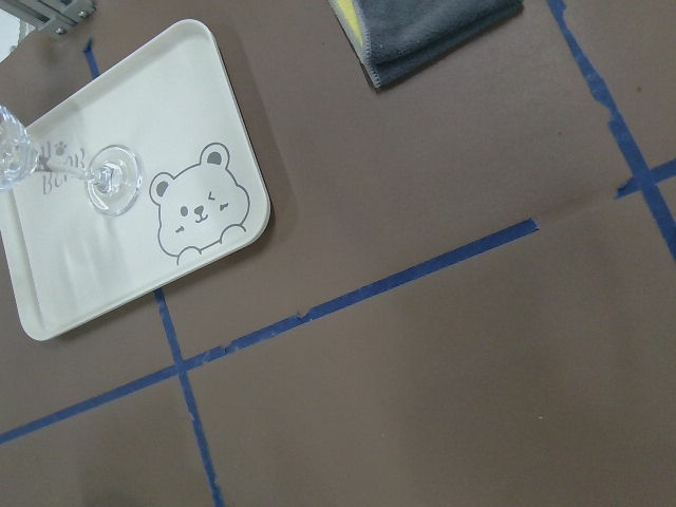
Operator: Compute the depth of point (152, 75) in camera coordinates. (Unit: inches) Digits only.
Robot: 18.7
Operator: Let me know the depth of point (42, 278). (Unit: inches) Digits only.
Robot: 20.2
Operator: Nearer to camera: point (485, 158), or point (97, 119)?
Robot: point (485, 158)
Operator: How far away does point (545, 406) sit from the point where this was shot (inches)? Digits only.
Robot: 13.1
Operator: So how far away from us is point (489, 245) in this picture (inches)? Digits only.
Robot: 13.9
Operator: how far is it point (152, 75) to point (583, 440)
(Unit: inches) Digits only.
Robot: 18.9
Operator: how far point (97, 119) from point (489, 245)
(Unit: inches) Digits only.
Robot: 16.0
